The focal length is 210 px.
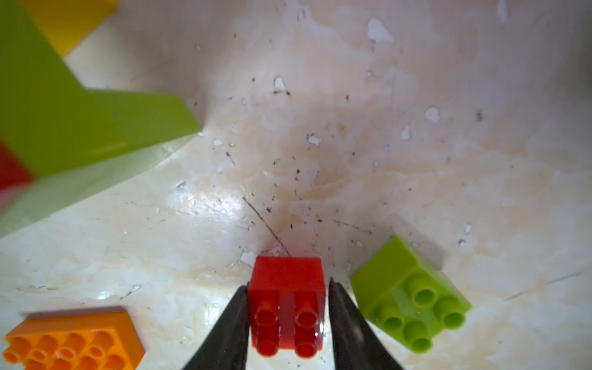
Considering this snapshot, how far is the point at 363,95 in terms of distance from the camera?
79mm

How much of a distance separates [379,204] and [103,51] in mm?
124

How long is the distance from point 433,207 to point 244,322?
90mm

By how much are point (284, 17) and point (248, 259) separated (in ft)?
0.32

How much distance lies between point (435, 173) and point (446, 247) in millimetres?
36

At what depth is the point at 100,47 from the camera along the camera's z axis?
0.08 m

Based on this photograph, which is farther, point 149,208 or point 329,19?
point 149,208

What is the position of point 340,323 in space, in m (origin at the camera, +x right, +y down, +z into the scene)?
(0.019, 0.051, 0.077)

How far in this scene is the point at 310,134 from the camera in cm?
8.4

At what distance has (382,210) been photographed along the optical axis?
3.64 inches

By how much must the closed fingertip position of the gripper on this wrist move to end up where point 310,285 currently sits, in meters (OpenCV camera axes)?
(0.008, -0.010, -0.010)

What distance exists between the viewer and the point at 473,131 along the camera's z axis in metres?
0.08

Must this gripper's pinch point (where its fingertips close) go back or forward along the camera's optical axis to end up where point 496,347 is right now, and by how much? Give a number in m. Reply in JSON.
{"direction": "forward", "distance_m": 0.018}

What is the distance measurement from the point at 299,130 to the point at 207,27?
0.05 metres

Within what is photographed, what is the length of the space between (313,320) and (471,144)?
91 millimetres

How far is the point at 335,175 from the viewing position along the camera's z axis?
89 mm

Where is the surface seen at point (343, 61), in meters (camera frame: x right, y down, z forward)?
(0.020, -0.040, 0.076)

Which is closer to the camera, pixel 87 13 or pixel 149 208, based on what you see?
pixel 87 13

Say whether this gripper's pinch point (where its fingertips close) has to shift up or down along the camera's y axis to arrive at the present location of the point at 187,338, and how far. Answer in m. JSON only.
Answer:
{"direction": "down", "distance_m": 0.035}

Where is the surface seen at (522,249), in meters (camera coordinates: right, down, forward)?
(0.108, 0.031, 0.096)

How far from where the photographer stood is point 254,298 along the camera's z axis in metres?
0.08

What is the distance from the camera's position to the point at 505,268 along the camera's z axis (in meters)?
0.10

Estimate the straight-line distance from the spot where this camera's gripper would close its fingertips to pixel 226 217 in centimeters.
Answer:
4.5

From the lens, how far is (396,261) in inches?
3.41
